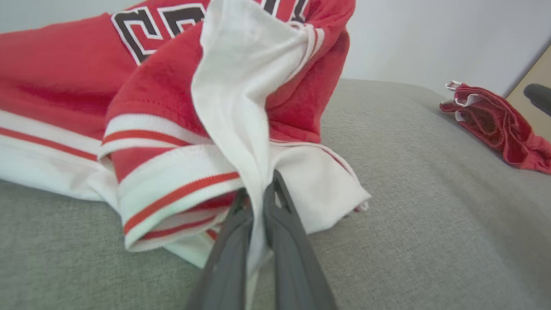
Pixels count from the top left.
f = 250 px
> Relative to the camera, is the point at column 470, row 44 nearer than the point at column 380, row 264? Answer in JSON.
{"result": false}
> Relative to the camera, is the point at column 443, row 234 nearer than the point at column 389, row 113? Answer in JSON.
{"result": true}
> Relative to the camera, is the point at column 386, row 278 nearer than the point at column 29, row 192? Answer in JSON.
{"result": false}
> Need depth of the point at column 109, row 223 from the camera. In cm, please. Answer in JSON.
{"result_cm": 11.7}
